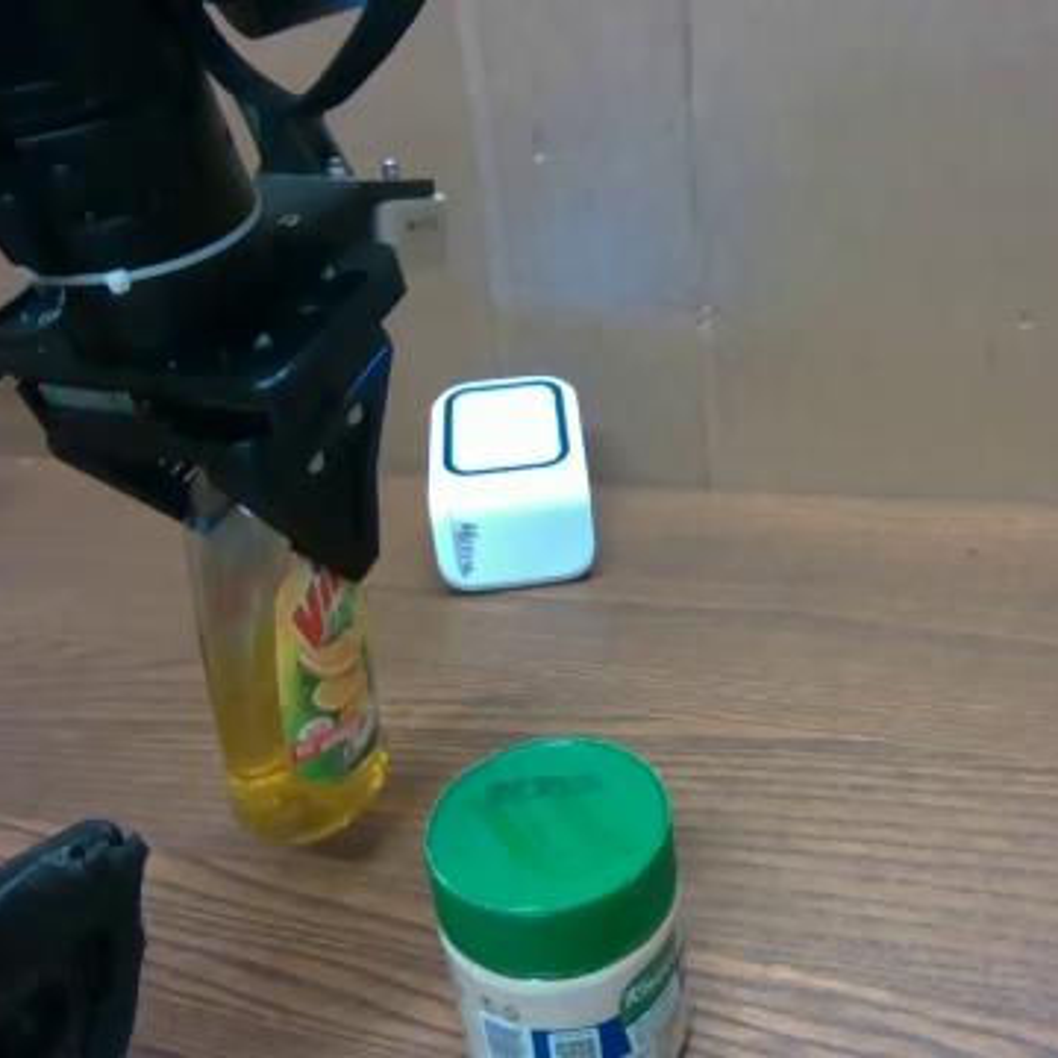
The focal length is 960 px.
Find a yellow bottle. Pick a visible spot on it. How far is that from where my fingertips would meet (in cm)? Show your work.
Where the fingertips would meet: pixel (639, 874), depth ≈ 9.5 cm
Yellow bottle: pixel (280, 612), depth ≈ 29.2 cm
Ahead = object depth − fingertip depth = 29.2 − 9.5 = 19.7 cm
Right of the fingertips ≈ -11.0 cm
Down from the fingertips ≈ -0.8 cm
Total distance = √(ahead² + right² + down²) = √(19.7² + (-11.0)² + (-0.8)²) = 22.6 cm
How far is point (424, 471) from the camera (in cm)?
72.8
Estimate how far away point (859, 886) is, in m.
0.33
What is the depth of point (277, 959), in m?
0.32
